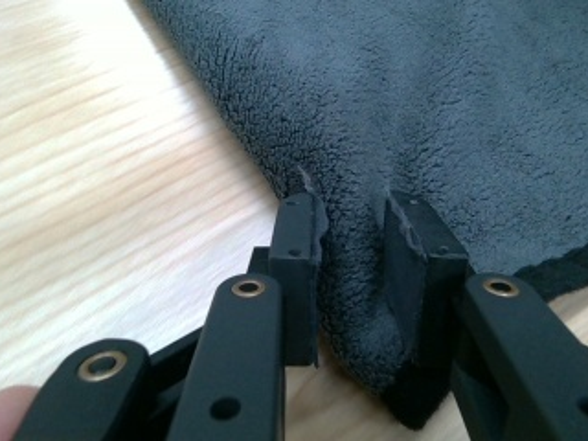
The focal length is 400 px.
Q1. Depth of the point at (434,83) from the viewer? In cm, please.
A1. 12.9 cm

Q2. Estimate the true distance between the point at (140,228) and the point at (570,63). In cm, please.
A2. 16.0 cm

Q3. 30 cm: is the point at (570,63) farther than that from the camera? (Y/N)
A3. N

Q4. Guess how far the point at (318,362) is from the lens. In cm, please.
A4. 9.2 cm

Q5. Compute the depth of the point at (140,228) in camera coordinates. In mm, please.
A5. 118 mm

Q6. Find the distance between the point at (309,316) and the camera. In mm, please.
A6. 77 mm

